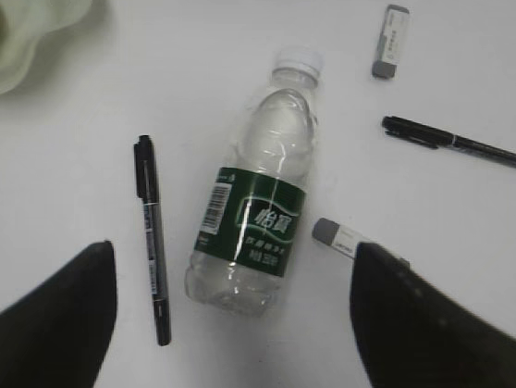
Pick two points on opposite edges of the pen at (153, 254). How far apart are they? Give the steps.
True span ≈ 13.9 cm
Endpoints: (142, 135), (162, 345)
Span in pixels = √((162 − 142)² + (345 − 135)²) = 211 px
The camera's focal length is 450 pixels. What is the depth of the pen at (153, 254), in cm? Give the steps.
Depth = focal length × true span / span in pixels = 450 × 13.9 / 211 = 29.6 cm
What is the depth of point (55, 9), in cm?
31.8
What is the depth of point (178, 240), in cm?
31.3
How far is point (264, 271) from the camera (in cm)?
25.8
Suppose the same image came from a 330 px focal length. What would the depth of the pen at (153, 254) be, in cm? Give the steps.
Depth = focal length × true span / span in pixels = 330 × 13.9 / 211 = 21.7 cm
